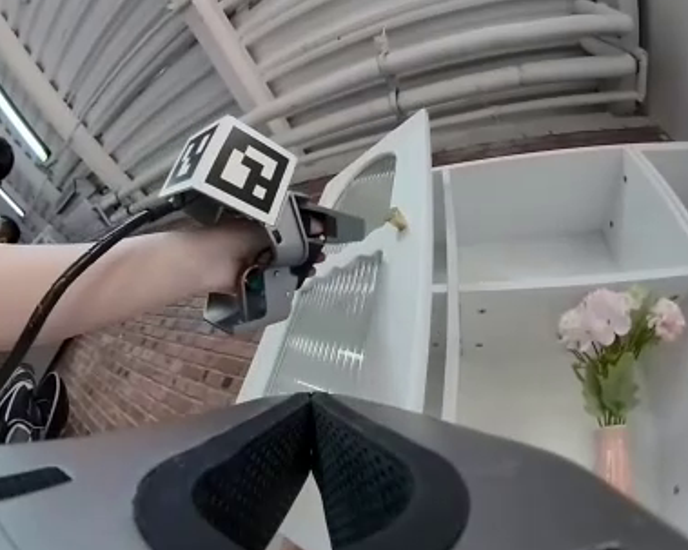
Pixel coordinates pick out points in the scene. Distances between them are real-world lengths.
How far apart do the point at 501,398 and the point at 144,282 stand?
0.589 meters

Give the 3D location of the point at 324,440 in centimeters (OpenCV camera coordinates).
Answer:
(-0.6, 6.4, 9.8)

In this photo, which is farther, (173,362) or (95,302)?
(173,362)

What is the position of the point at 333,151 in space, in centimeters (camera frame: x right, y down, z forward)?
(-4.5, -60.8, 127.3)

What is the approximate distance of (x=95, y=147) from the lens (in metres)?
1.896

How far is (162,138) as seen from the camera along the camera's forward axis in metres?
1.813

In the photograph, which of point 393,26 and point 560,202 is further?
point 393,26

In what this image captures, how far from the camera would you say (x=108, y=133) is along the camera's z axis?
1812mm

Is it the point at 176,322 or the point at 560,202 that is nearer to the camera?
the point at 560,202

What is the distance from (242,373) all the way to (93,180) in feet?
11.056

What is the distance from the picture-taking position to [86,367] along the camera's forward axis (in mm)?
1174

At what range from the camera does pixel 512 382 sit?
48.4cm

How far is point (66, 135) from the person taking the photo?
1632mm

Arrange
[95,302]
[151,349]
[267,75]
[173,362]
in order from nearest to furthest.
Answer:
[95,302], [173,362], [151,349], [267,75]

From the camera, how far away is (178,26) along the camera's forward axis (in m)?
1.071

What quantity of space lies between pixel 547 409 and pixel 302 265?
1.716 ft

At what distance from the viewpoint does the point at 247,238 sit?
0.209 m

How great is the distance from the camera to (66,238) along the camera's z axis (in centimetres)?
297.0

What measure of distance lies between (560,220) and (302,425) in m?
0.743

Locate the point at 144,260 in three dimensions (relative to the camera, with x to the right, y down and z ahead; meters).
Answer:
(-0.141, -0.009, 0.164)

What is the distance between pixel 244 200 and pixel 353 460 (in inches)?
6.46

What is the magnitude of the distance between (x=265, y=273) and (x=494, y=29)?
1147 mm

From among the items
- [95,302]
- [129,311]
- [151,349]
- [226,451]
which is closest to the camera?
[226,451]
